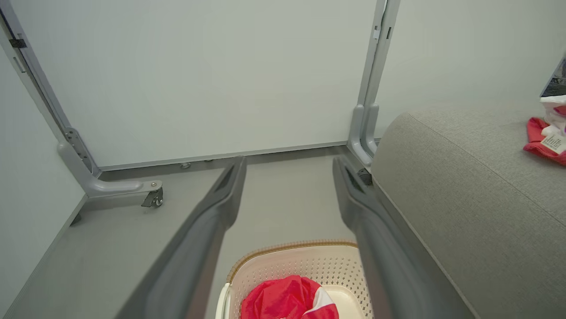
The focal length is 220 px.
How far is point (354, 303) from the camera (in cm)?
47.0
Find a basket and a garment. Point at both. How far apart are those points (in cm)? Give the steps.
Basket: at (323, 260), depth: about 45.9 cm
Garment: at (288, 298), depth: about 41.8 cm
Difference in the image plane: about 9.4 cm
Depth difference = 45.9 - 41.8 = 4.1 cm
Distance = sqrt(difference in the image plane^2 + depth difference^2) = sqrt(9.4^2 + 4.1^2) = 10.3 cm
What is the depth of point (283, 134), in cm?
81.5
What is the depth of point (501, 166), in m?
0.354
